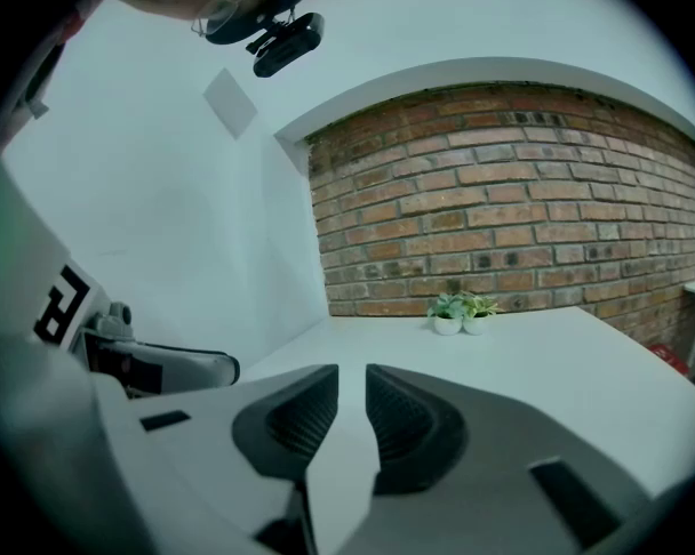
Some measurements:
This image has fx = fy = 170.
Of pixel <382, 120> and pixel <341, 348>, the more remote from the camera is pixel <382, 120>.
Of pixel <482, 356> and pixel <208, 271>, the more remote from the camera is pixel <208, 271>.
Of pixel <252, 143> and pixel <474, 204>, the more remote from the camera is pixel <252, 143>.
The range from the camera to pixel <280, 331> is 46.4 centimetres.
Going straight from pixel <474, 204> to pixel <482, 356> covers 37.3 centimetres.
